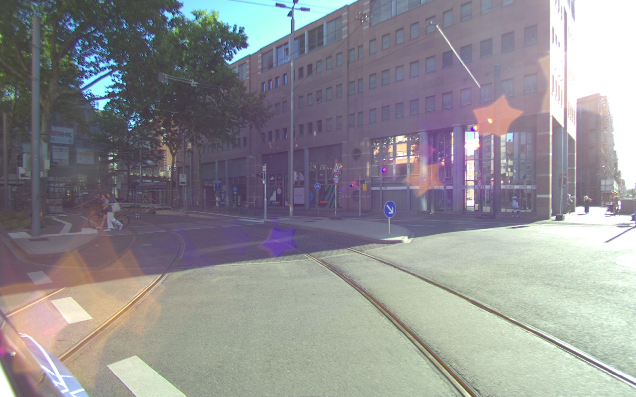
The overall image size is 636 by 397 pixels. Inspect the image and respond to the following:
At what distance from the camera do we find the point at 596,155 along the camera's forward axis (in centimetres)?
6085

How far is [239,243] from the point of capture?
32.1 ft

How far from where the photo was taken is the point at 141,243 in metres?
10.0

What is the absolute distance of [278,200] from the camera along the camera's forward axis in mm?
41353

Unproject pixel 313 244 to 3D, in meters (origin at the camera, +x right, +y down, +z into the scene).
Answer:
(0.01, 1.38, 9.92)

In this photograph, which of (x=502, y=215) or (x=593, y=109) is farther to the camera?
(x=593, y=109)

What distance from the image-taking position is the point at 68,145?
44218mm

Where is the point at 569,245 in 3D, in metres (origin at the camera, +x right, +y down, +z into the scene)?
(6.91, 1.27, 8.92)

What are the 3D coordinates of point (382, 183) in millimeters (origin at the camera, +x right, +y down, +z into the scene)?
(6470, -1286, 30653)

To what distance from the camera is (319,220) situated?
1725 centimetres

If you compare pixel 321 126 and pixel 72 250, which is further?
pixel 321 126

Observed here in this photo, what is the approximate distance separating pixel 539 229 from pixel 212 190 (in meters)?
49.7

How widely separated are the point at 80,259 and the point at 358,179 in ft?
87.3

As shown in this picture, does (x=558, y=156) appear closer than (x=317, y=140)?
Yes

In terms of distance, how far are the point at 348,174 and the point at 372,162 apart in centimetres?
271

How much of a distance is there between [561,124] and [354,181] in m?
17.1

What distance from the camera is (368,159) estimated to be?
102 ft

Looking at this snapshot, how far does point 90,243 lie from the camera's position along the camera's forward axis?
32.3 feet

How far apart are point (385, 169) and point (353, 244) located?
70.7 ft

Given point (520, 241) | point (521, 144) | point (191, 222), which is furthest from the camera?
point (521, 144)

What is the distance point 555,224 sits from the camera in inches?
663

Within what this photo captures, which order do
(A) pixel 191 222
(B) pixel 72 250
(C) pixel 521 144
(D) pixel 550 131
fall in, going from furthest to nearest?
(C) pixel 521 144
(D) pixel 550 131
(A) pixel 191 222
(B) pixel 72 250

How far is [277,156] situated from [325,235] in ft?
97.3
